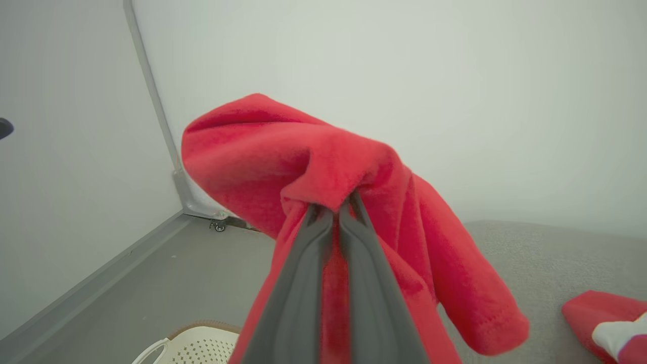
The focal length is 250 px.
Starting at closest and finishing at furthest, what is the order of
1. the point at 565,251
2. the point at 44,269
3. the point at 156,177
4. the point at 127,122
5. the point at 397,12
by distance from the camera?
the point at 565,251, the point at 397,12, the point at 44,269, the point at 127,122, the point at 156,177

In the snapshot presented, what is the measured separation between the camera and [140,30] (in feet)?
2.725

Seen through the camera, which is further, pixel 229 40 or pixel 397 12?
pixel 229 40

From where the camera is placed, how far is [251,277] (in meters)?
0.892

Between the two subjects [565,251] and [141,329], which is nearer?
[565,251]

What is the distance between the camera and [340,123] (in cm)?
72.4

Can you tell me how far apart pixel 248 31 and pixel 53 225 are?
78.7cm

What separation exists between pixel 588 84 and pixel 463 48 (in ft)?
0.832

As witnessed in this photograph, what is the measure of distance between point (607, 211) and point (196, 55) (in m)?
1.220

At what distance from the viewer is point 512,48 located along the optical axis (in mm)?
498

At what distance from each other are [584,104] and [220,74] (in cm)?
94.4

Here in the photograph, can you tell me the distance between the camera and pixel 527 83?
51.7 cm

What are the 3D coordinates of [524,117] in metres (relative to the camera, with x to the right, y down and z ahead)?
(0.447, -0.189, 0.549)

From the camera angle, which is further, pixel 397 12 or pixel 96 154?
pixel 96 154

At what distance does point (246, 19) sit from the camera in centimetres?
68.0

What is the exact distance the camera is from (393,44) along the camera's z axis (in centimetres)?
57.7

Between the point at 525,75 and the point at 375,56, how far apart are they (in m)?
0.323

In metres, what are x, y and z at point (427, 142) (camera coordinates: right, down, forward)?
(0.271, -0.158, 0.658)

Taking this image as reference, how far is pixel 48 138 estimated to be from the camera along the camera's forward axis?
0.650 meters

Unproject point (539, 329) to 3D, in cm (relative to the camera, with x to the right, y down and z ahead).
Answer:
(27.4, 16.3, 31.2)

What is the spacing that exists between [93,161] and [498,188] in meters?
1.186

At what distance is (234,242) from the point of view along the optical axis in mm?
1050

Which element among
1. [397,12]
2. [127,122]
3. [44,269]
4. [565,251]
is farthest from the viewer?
[127,122]
